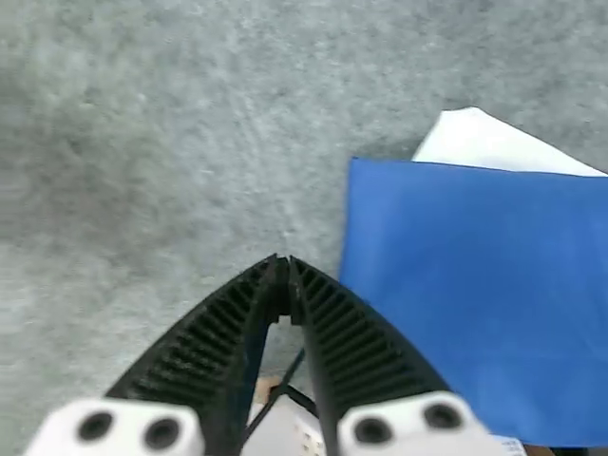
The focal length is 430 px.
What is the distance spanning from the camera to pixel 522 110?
253 mm

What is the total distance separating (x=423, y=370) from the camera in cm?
8.9

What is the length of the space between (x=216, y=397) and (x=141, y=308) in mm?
222

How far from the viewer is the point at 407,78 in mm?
252

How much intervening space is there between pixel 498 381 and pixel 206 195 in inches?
8.04

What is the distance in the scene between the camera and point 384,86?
0.829 ft

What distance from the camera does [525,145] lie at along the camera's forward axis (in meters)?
0.250

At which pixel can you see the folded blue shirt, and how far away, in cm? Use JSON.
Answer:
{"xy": [475, 286], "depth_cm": 24.7}

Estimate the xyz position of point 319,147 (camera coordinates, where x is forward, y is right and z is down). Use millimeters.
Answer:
(261, 13, -45)

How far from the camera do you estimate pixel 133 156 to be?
26.5 cm

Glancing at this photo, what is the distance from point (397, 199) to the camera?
9.78 inches

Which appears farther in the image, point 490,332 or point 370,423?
point 490,332

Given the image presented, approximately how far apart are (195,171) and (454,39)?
6.70 inches

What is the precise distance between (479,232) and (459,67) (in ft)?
0.313

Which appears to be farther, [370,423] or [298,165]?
[298,165]

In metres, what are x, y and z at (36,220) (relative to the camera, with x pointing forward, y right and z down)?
(0.276, -0.167, 0.000)

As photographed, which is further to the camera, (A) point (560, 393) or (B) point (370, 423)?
(A) point (560, 393)

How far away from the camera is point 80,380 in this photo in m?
0.298
